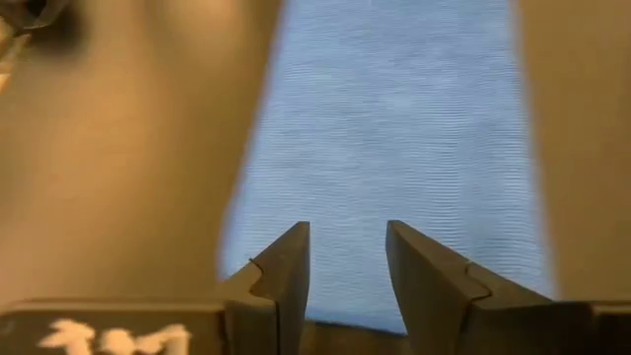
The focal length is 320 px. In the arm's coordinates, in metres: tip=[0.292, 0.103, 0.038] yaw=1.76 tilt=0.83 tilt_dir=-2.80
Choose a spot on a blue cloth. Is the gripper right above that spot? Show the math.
Blue cloth: at (395, 128)
Where the gripper would land: (356, 263)
Offset right in the image ~ 0.025 m
Offset up in the image ~ 0.073 m
Image right, in the arm's axes = (cos(yaw), sin(yaw)) = (cos(1.76), sin(1.76)) = (-0.188, 0.982)
Image up, in the arm's axes = (-sin(yaw), cos(yaw)) = (-0.982, -0.188)
Move = offset right * image right + offset up * image up = 0.025 * (-0.188, 0.982) + 0.073 * (-0.982, -0.188) = (-0.076, 0.011) m
Goal = tip + move = (0.292, 0.103) + (-0.076, 0.011) = (0.216, 0.114) m
Length of the move = sqrt((-0.076)**2 + 0.011**2) = 0.077 m
Lined up (within 0.02 m)? 0.077 >= 0.02, so no
